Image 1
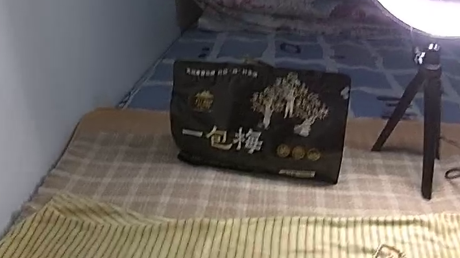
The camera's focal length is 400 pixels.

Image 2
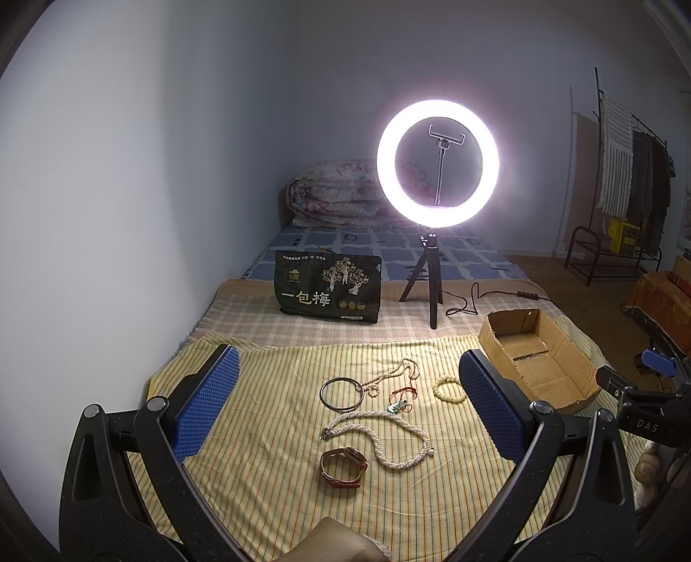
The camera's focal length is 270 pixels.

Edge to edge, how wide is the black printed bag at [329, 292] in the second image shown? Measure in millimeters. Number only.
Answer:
143
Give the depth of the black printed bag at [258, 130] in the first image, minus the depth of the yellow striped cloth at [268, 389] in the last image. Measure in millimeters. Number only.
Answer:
123
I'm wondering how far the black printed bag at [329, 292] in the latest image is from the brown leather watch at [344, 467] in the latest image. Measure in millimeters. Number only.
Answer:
360
